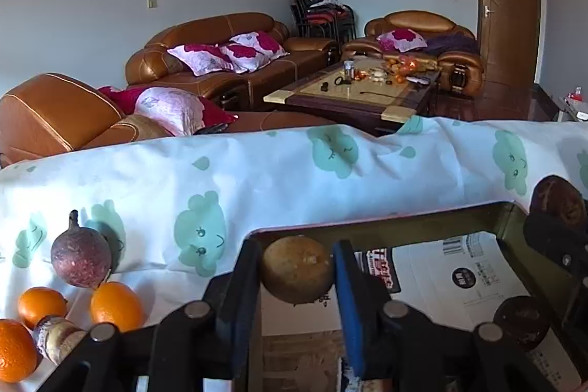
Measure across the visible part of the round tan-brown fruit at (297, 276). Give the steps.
Actual size: about 2.5 cm
Endpoints: (293, 235), (300, 304)
Size in the image = sqrt((300 - 293)^2 + (304 - 235)^2) = 69 px
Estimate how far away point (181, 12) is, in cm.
260.6
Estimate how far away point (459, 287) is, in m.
0.190
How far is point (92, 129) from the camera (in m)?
0.926
